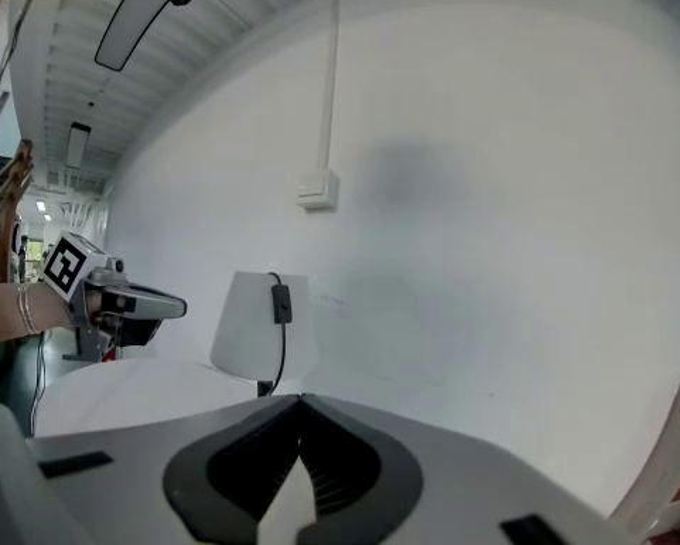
What is the distance between the camera and the spot at (332, 108), in cm? Answer: 55.5
depth of the spot at (402, 162)
I need it in cm. Answer: 47.4
Please compare the spot at (277, 313) and the spot at (406, 268) and say which is nearer to the camera. Answer: spot at (277, 313)
the spot at (320, 272) or the spot at (222, 201) nearer to camera Answer: spot at (320, 272)
Give the depth of the spot at (342, 242) relative to the camera. I need it in cm. Answer: 51.4
